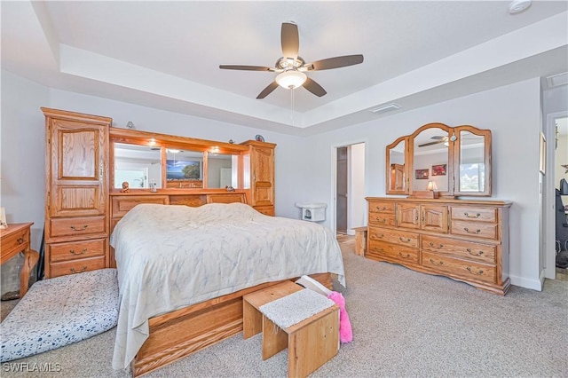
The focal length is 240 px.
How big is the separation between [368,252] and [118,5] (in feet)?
14.5

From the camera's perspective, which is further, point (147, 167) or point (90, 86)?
point (147, 167)

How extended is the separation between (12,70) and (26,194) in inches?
55.1

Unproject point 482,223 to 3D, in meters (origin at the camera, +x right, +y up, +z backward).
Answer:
(2.38, -0.41, -2.87)

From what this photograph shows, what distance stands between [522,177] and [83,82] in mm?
5443

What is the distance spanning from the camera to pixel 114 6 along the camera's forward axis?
6.85ft

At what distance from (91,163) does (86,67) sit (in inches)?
43.3

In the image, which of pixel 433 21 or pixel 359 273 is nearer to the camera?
pixel 433 21

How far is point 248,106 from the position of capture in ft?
13.7

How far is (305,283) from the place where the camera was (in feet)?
7.39

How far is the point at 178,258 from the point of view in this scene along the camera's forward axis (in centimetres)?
173

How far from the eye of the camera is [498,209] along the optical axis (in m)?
2.76

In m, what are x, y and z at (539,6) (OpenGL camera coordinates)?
(2.21, 1.58, -2.08)

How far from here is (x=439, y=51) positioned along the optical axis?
277cm

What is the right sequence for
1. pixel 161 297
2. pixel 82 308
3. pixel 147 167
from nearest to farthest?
pixel 161 297
pixel 82 308
pixel 147 167

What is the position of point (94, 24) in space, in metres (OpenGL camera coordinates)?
(-1.83, 1.59, -2.31)

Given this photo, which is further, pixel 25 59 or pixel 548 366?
pixel 25 59

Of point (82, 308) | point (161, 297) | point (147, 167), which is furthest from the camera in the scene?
point (147, 167)

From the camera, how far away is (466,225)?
299cm

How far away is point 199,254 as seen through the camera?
1829 millimetres

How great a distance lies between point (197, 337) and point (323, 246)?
144 centimetres

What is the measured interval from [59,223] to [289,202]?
12.9 feet

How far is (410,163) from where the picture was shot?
3826mm
